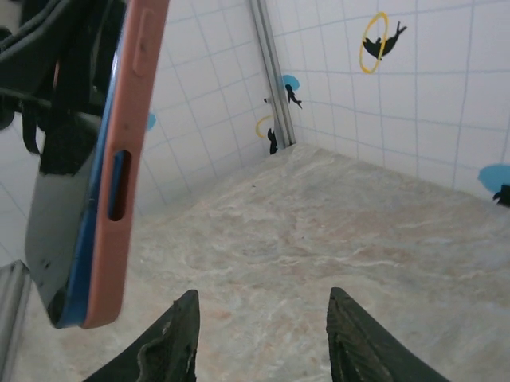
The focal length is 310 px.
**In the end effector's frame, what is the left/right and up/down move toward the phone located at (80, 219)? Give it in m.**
0.053 meters to the left / 0.026 meters up

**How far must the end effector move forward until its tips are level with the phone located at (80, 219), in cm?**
0.6 centimeters

